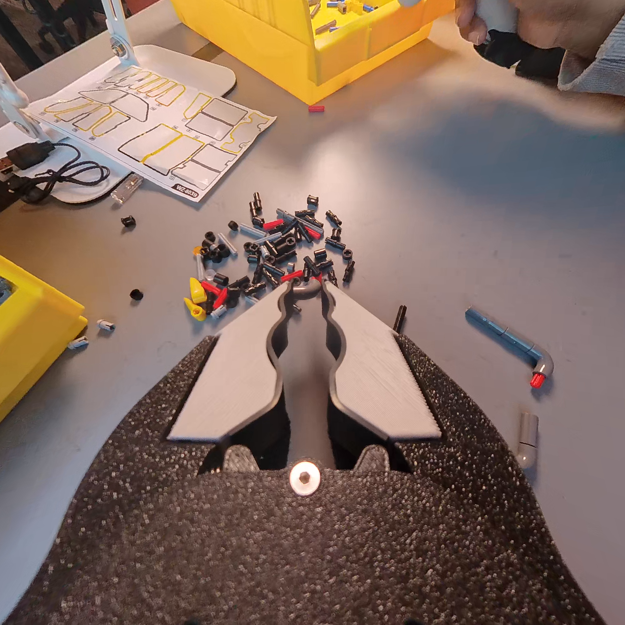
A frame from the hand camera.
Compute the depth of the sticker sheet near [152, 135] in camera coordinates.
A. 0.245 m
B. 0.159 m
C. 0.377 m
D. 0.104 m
A
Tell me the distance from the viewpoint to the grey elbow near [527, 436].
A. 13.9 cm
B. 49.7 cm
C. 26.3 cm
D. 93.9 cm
A
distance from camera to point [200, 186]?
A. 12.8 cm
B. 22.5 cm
B
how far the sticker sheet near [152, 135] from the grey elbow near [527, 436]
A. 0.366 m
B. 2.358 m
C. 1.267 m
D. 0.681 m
A
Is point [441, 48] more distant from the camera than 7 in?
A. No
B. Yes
B
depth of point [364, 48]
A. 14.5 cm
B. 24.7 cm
B
